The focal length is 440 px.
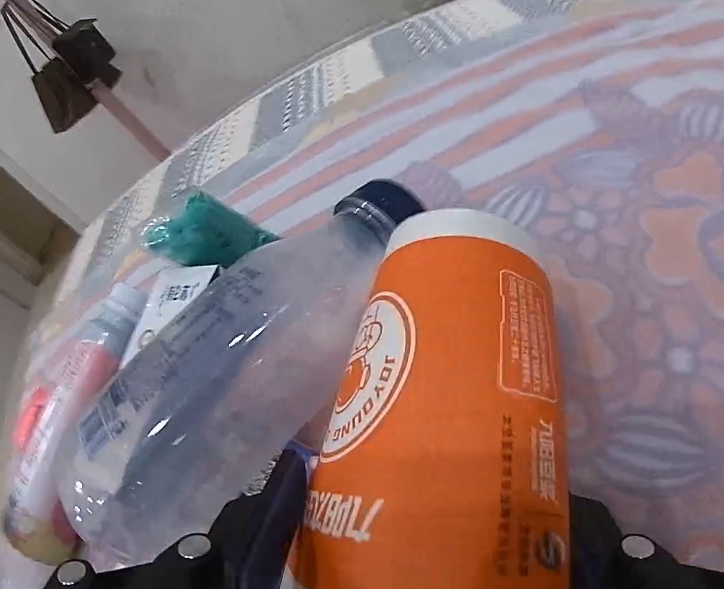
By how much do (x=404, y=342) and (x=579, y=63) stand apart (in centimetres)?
21.3

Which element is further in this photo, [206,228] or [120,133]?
[120,133]

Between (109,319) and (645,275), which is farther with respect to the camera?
(109,319)

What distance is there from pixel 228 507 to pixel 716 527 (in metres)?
0.126

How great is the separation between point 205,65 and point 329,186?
4.945 ft

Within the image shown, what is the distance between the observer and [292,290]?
13.5 cm

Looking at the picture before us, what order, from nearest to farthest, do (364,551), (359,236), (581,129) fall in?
(364,551) → (359,236) → (581,129)

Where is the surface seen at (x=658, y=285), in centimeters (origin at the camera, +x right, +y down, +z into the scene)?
(9.8, -0.6, 12.5)

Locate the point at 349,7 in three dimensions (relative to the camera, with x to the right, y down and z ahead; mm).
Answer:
(-79, -1015, 1332)

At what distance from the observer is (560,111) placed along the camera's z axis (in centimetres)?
19.3

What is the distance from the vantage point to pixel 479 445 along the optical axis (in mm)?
80

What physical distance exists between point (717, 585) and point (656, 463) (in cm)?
5.3

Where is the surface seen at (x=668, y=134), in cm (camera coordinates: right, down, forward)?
(13.2, -7.7, 15.4)

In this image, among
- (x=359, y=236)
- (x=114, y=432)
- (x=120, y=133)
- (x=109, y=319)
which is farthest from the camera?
(x=120, y=133)

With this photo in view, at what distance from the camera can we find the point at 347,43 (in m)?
1.424

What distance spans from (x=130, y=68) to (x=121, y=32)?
6.11 inches

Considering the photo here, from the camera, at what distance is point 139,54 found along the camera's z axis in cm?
130.0

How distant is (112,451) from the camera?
108mm

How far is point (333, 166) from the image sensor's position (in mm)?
257

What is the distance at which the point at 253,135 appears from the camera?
36.3 centimetres

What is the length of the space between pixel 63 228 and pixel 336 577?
3.242 m

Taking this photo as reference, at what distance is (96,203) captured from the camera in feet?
5.618

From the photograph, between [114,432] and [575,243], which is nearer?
[114,432]
